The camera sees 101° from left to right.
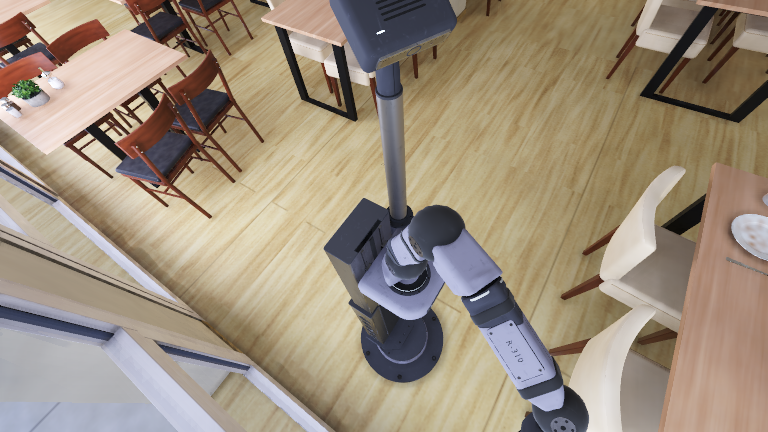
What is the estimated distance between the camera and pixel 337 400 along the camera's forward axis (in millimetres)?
1742

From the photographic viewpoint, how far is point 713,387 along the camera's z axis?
3.292ft

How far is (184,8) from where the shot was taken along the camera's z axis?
131.72 inches

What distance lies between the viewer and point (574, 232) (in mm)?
2143

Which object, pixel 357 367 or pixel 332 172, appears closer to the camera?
pixel 357 367

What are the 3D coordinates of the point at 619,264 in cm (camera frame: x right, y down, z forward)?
(103.7, 21.4, 139.6)

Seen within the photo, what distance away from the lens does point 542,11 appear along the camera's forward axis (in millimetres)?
3545

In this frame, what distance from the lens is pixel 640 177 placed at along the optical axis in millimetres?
2325

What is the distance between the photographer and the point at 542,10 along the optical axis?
3.555m

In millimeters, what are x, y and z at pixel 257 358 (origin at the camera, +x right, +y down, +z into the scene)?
(-754, 849, 1889)

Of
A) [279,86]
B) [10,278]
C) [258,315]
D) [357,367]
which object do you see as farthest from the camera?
[279,86]

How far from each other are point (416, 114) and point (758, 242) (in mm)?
2242

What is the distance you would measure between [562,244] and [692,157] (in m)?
1.322

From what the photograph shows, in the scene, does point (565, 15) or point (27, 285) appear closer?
point (27, 285)

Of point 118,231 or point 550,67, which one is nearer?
point 118,231

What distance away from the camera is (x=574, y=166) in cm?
242.3

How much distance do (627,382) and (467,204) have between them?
52.86 inches

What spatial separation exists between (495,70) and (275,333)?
9.805ft

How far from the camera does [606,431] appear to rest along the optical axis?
3.023 ft

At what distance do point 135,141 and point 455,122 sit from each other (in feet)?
7.499

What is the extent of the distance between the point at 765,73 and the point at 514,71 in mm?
2102

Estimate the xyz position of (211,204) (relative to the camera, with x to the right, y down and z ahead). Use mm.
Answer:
(-1368, -91, 2514)

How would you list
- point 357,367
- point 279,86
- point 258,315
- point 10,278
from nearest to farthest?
point 10,278
point 357,367
point 258,315
point 279,86
